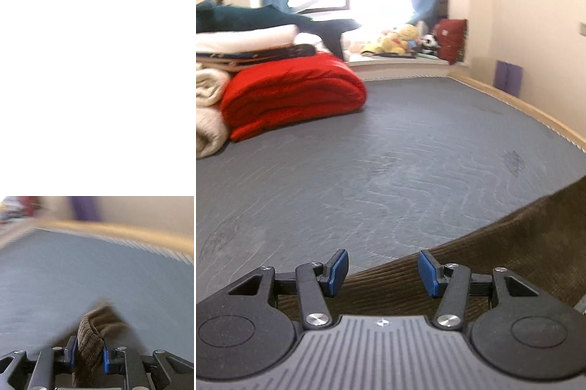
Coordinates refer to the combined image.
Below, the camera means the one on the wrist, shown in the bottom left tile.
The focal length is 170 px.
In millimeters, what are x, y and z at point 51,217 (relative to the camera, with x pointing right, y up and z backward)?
(-409, 698, -1468)

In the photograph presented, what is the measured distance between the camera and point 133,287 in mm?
497

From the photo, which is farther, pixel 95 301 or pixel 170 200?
pixel 170 200

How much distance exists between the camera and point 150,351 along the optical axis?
31.7 centimetres

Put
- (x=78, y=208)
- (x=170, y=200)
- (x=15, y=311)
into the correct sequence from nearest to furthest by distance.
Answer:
1. (x=15, y=311)
2. (x=170, y=200)
3. (x=78, y=208)

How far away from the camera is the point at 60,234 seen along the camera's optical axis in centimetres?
113.5

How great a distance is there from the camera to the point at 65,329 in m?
0.43

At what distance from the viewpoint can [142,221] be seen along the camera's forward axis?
103.6 cm

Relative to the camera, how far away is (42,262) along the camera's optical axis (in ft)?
2.67

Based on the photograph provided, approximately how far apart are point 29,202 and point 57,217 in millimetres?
309

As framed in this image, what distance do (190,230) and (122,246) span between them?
42.0 cm

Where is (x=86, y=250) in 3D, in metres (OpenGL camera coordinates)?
(-0.047, 0.194, -0.788)

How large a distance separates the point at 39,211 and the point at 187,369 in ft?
5.21

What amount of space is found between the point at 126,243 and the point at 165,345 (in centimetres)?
55.7

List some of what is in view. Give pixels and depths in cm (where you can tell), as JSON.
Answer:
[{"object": "grey mattress", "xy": [68, 274], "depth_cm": 65.2}, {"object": "brown corduroy pants", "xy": [91, 344]}]

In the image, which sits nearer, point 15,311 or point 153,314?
point 153,314

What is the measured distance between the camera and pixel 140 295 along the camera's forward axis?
46.4 cm

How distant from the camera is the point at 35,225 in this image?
1412 millimetres
